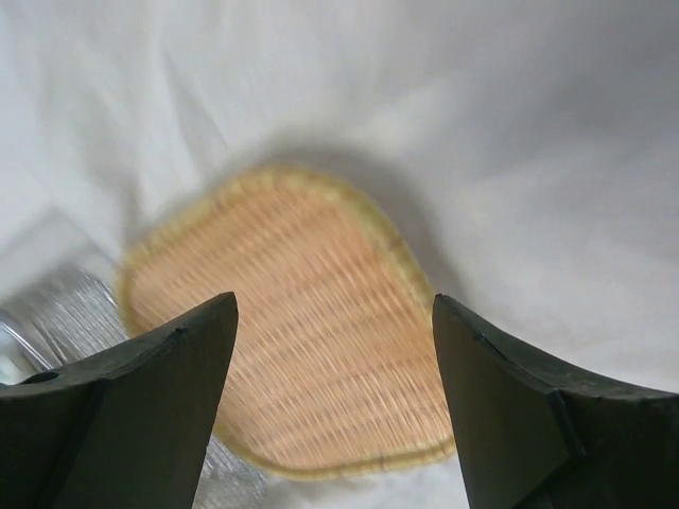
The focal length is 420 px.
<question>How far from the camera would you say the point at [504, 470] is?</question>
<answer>7.9 cm</answer>
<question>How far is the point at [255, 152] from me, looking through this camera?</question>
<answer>20.5 cm</answer>
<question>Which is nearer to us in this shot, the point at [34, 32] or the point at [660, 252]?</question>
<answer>the point at [660, 252]</answer>
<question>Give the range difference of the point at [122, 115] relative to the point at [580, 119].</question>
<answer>5.7 cm</answer>
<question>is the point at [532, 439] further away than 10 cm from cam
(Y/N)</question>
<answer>N</answer>
